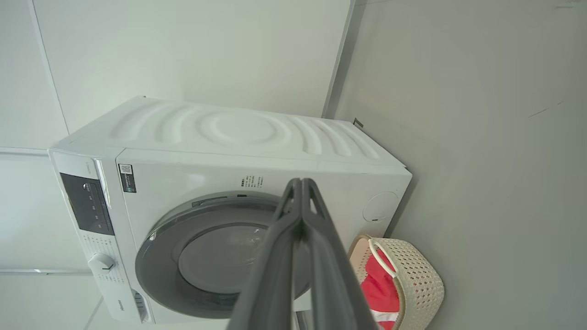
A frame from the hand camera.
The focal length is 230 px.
* **depth gap pixel (247, 19) vs pixel (101, 231):** 13.1 inches
* **range pixel (511, 317) to pixel (101, 231):** 29.6 inches
* **camera range to pixel (238, 167):** 17.2 inches
* **pixel (340, 181)–pixel (247, 19) distance:** 25.9 inches
* **sensor-to-pixel (495, 285) distance:** 14.7 inches
* **pixel (340, 181) depth estimate:** 19.1 inches
